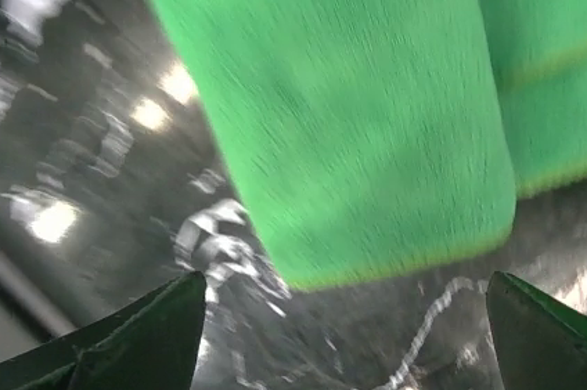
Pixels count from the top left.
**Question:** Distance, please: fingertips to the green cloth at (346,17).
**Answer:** Roughly 7.2 centimetres.

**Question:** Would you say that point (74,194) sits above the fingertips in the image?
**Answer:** Yes.

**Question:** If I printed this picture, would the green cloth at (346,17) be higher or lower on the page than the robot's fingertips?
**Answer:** Higher.

